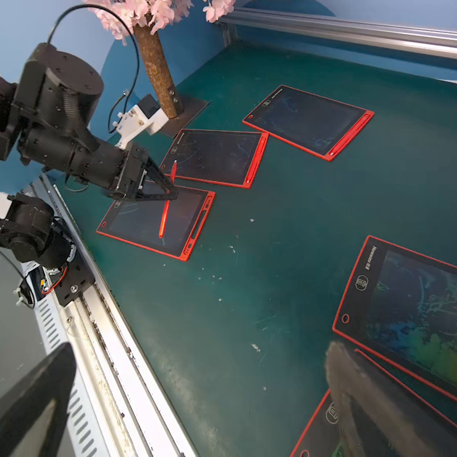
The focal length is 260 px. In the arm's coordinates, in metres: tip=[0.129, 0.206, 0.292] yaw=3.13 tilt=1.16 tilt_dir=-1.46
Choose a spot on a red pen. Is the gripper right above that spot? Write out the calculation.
Red pen: pixel (165, 227)
Where the gripper would land: (261, 411)
Offset right in the picture ≈ -0.142 m
Offset up in the picture ≈ 0.273 m
Picture right, in the arm's axes = (cos(yaw), sin(yaw)) = (cos(3.13), sin(3.13)) = (-1.000, 0.012)
Picture up, in the arm's axes = (-sin(yaw), cos(yaw)) = (-0.012, -1.000)
Move = offset right · picture right + offset up · picture up = -0.142 · (-1.000, 0.012) + 0.273 · (-0.012, -1.000) = (0.139, -0.275) m
New position = tip + move = (0.129, 0.206) + (0.139, -0.275) = (0.268, -0.069) m
Distance to move = √(0.139² + (-0.275)²) = 0.308 m
Lined up (within 0.02 m)? 0.308 ≥ 0.02, so no
